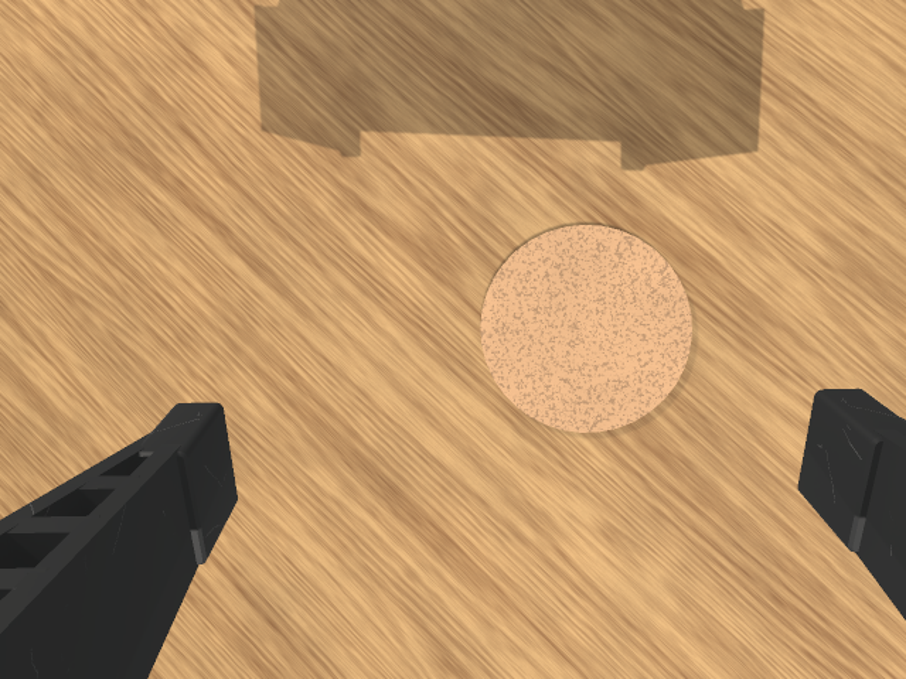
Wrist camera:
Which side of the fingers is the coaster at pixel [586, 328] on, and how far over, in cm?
It comes to 5.2 centimeters right.
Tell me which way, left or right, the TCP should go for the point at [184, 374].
Left!
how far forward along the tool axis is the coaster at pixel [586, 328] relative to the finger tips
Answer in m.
About 0.197 meters, forward only.
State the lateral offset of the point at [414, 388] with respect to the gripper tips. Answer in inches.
Best guess: 1.3 inches left.
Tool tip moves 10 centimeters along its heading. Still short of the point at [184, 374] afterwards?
yes
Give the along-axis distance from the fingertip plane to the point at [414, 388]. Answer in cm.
Approximately 21.3 centimeters.
